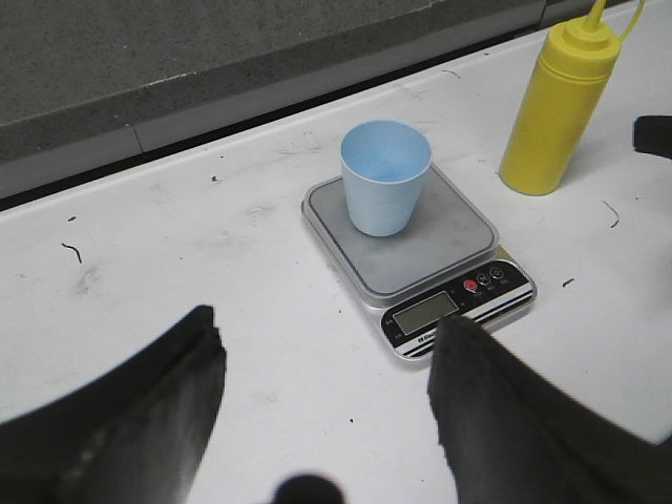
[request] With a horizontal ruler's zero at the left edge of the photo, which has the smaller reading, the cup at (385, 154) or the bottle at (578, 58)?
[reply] The cup.
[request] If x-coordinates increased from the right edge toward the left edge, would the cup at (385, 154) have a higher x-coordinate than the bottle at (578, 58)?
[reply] Yes.
